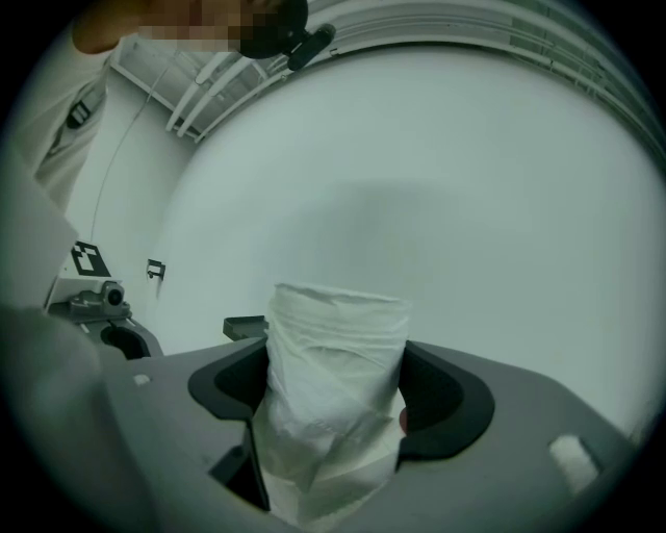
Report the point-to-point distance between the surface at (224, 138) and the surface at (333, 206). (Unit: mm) They're about 1207 millimeters apart.
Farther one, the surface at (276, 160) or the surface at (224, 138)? The surface at (224, 138) is the farther one.
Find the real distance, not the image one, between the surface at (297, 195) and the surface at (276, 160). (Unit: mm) Straight line: 199 millimeters.
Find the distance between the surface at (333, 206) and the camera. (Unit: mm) Estimated at 289 millimeters.
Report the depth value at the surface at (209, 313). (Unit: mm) Depth: 371 millimeters.
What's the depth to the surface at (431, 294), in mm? It's roughly 194 millimeters from the lens.
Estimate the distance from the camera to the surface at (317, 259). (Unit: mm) 274 millimeters from the camera.
